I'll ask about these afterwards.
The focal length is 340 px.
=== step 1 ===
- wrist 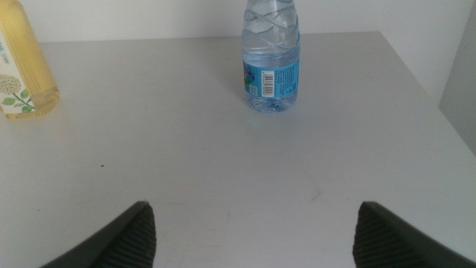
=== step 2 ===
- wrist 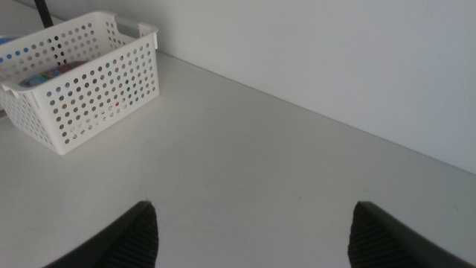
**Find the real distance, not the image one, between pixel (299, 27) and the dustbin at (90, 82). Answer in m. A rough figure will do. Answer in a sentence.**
The estimated distance from the dustbin at (90, 82) to pixel (299, 27) is 0.37 m.

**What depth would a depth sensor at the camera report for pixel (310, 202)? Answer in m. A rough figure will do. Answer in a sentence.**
The distance between the camera and pixel (310, 202) comes out to 0.51 m.

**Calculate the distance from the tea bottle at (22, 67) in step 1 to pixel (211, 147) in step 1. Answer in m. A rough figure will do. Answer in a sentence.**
The vector from the tea bottle at (22, 67) in step 1 to pixel (211, 147) in step 1 has a length of 0.25 m.

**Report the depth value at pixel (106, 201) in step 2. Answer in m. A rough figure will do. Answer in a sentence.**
Relative to the camera, pixel (106, 201) in step 2 sits at a depth of 0.51 m.

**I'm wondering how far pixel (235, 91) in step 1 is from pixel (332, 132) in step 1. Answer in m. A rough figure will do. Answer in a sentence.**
distance from pixel (332, 132) in step 1 to pixel (235, 91) in step 1 is roughly 0.15 m

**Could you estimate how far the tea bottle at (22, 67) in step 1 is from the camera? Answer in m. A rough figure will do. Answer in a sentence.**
The tea bottle at (22, 67) in step 1 appears at a camera distance of 0.40 m.

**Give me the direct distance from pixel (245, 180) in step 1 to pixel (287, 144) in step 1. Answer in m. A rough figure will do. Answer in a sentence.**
The distance from pixel (245, 180) in step 1 to pixel (287, 144) in step 1 is 0.07 m.

